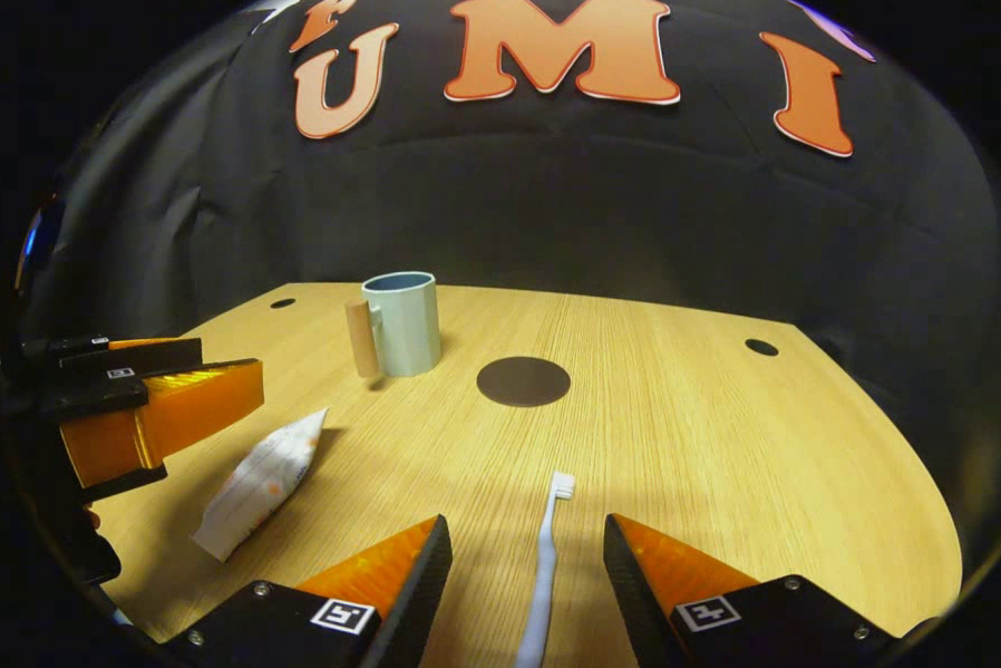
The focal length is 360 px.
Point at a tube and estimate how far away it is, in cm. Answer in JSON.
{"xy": [255, 483], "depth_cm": 17.8}
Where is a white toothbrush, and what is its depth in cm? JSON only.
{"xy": [541, 583], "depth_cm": 15.8}
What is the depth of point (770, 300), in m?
0.503
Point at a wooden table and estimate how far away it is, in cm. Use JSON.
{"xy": [697, 438], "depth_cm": 27.2}
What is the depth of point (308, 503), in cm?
19.7
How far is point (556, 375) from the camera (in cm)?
36.3
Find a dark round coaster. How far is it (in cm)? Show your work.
Pixel: (522, 381)
Edge pixels: (477, 378), (570, 385)
Apparent span = √((570 − 477)² + (385 − 378)²) = 93 px
Real span ≈ 9.1 cm
Depth = focal length × real span ÷ apparent span = 360 × 9.1 ÷ 93 = 35.2 cm
